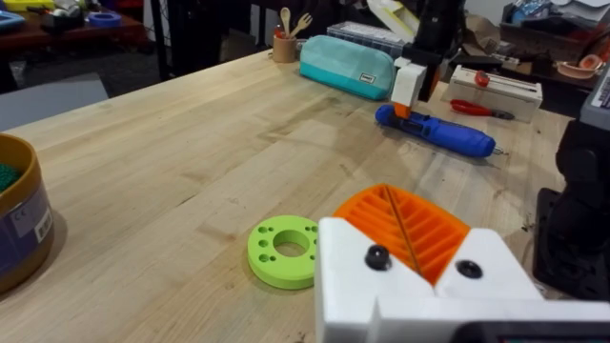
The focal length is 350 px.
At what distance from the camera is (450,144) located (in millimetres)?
568

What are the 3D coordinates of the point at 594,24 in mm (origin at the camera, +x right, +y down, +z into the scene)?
(938, -484, 1115)

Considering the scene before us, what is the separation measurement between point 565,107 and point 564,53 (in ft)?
1.047

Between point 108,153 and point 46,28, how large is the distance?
879 mm

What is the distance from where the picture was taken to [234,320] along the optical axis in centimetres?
29.8

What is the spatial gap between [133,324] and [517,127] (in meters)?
0.716

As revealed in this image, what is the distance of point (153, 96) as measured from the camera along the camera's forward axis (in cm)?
61.5

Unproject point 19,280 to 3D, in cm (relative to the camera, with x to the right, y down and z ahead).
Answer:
(-24.5, 9.1, 30.0)

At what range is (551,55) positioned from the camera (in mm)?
1139

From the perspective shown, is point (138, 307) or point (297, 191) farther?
point (297, 191)

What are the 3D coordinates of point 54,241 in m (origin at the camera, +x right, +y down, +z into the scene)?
(-0.246, 0.066, 0.344)

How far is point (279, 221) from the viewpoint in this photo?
14.78 inches

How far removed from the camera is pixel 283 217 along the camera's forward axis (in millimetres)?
382

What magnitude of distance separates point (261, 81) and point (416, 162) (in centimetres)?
36.7

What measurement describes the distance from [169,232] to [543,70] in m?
1.158

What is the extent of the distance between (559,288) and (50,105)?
127.3 centimetres

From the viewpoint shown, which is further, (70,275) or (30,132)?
(30,132)

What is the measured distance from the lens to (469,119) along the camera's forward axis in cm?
69.3

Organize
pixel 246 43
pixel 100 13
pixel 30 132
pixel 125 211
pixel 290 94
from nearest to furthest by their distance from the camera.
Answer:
pixel 125 211 → pixel 30 132 → pixel 290 94 → pixel 100 13 → pixel 246 43

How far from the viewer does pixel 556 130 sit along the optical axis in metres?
0.688

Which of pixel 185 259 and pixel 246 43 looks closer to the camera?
pixel 185 259

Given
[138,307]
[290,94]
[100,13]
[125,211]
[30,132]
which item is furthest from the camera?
[100,13]

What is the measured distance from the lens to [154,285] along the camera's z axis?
0.317 metres
